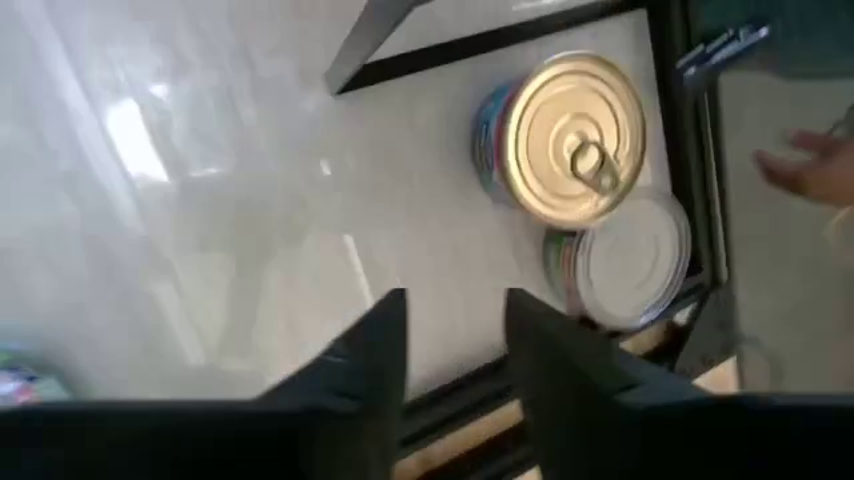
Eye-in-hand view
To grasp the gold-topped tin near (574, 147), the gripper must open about 8 cm.
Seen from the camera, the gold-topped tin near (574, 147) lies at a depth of 22 cm.
